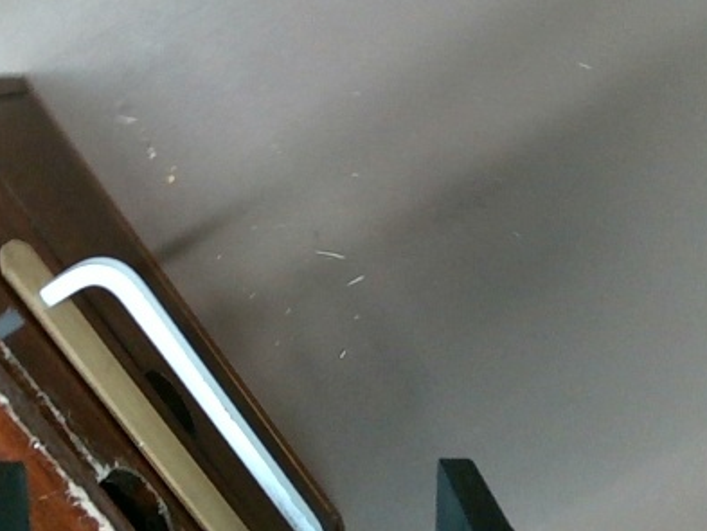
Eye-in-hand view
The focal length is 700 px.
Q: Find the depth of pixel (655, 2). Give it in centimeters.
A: Approximately 39.8 cm.
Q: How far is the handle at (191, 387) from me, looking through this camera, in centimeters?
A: Roughly 25.7 cm.
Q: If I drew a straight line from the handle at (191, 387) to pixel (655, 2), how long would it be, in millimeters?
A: Straight line: 329 mm.
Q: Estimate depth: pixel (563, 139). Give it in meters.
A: Maybe 0.414 m.
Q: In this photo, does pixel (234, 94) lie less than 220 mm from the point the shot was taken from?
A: no
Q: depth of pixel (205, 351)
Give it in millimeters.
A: Approximately 395 mm.
